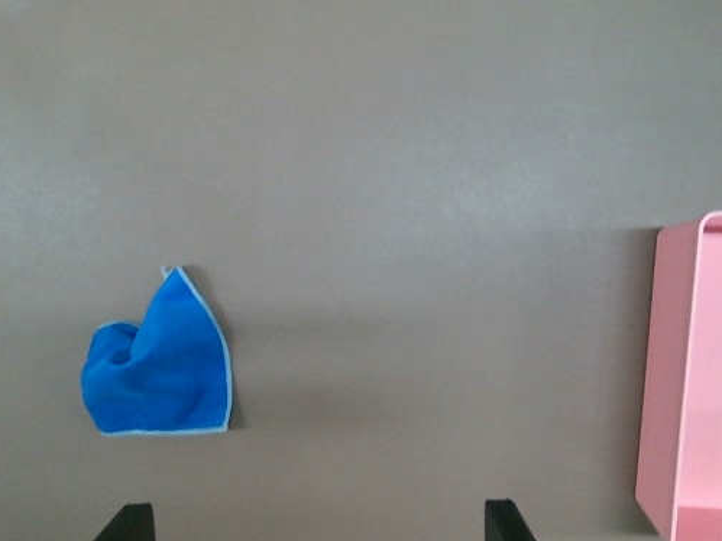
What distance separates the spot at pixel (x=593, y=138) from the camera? 59.2 centimeters.
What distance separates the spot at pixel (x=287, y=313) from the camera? 62.1 centimeters.
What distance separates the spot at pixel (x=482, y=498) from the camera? 61.3 centimeters.
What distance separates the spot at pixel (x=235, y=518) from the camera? 63.5 centimeters.
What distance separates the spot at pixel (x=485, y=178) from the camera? 60.1 centimeters.
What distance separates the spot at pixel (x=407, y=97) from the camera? 60.3 centimeters.
